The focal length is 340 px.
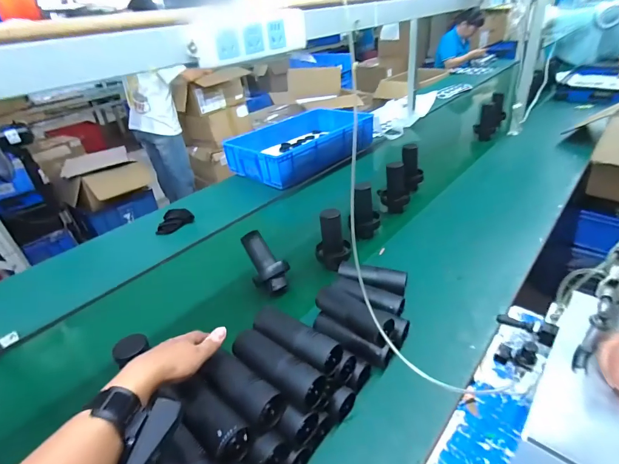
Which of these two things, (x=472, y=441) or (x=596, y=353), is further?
(x=472, y=441)

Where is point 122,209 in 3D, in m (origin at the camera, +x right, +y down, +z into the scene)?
(-1.325, -0.161, 2.407)

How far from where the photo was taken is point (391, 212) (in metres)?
1.177

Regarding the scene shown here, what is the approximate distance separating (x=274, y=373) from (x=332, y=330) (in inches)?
8.27

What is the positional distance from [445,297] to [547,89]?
2.130 m

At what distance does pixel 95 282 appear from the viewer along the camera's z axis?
117.6 cm

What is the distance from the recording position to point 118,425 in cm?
34.6

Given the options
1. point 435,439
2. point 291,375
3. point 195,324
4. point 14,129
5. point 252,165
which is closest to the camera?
point 291,375

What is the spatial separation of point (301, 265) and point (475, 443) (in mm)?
592

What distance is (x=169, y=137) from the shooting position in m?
2.387

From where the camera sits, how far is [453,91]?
2.406m

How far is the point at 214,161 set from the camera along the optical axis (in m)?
2.569

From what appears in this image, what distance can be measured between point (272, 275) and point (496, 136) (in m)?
1.486

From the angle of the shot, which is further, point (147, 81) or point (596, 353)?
point (147, 81)

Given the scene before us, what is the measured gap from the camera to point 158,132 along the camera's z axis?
232.2 cm

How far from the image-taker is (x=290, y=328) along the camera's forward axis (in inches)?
22.50

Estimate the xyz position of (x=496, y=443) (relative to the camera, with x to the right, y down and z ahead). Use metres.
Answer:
(0.301, 0.340, 0.546)

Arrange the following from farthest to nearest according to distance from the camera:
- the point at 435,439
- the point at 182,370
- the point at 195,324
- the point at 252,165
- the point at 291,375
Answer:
the point at 252,165, the point at 195,324, the point at 435,439, the point at 291,375, the point at 182,370

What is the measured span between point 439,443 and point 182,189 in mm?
2515

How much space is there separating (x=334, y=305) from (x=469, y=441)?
1.023ft

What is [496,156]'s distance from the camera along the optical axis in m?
1.486

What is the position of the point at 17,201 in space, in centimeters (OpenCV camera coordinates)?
(-175.1, -18.4, 203.7)
